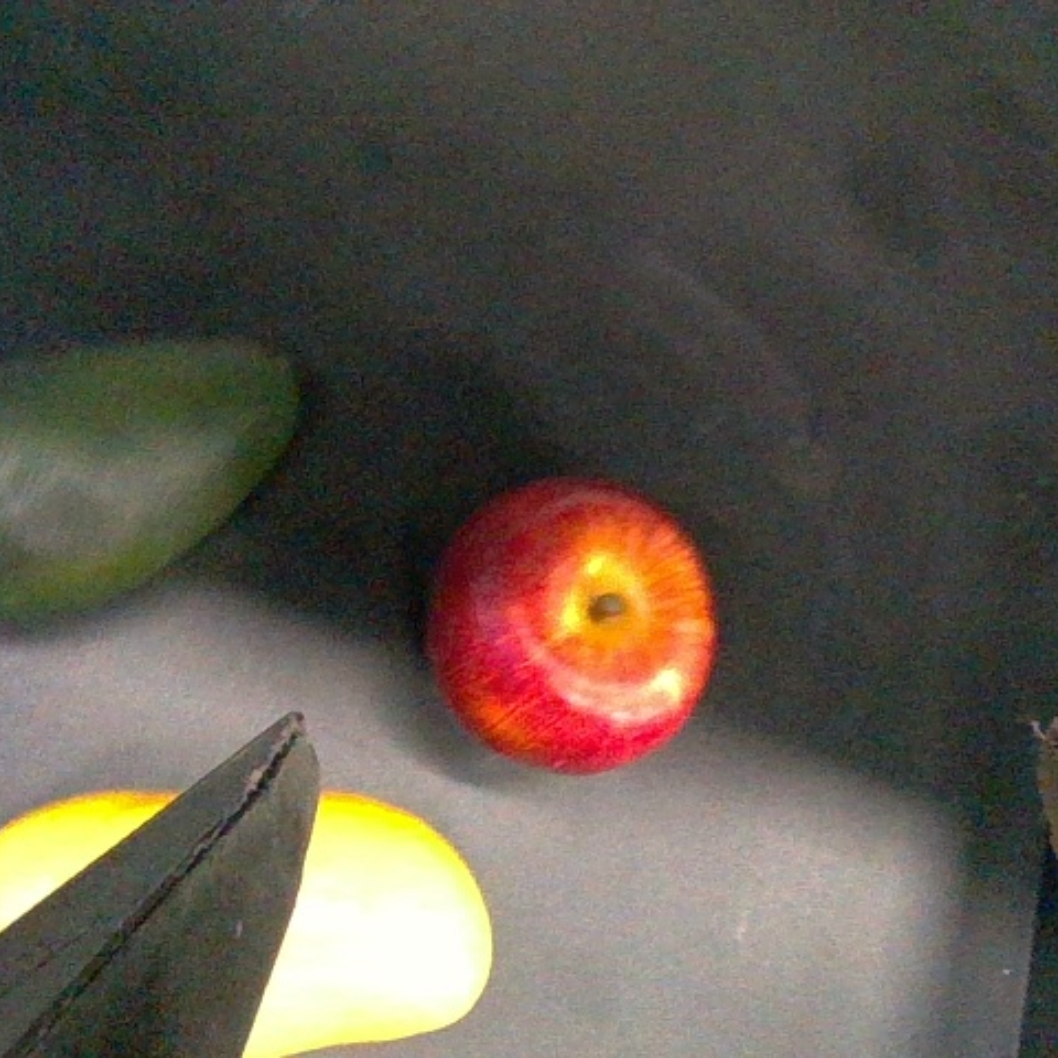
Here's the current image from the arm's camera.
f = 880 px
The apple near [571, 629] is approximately 0.08 meters in width.
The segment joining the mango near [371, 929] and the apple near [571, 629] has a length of 0.08 meters.
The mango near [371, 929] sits 0.20 meters from the camera.
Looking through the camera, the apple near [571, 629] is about 0.22 meters away.
